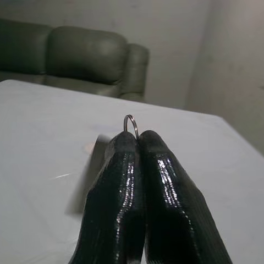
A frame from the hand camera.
I want to know how far the spot at pixel 228,195 is from the spot at pixel 18,86.
Options: 0.225 metres | 0.801 metres | 0.119 metres | 0.424 metres
Answer:
0.801 metres
Compute the depth of the spot at pixel 92,95 in camera coordinates.
Options: 0.865 metres | 1.877 metres
Answer:
0.865 metres
What's the depth to the spot at pixel 228,195?
Options: 0.215 metres | 0.126 metres | 0.367 metres | 0.627 metres
Answer:
0.367 metres
Estimate the distance between the camera and the spot at pixel 64,221.
Options: 0.503 metres | 0.259 metres
Answer:
0.259 metres
Which is closer to the camera if you compare the spot at pixel 257,50 and the spot at pixel 200,202?
Options: the spot at pixel 257,50 | the spot at pixel 200,202
Answer:
the spot at pixel 200,202
